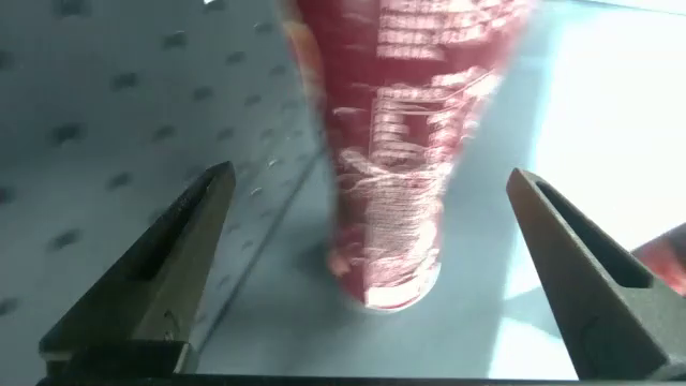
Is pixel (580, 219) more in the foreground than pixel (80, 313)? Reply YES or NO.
NO
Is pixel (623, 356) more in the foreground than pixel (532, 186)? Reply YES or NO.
YES
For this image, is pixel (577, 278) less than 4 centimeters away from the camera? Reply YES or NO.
NO
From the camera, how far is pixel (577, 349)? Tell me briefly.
About 8.8 centimeters.
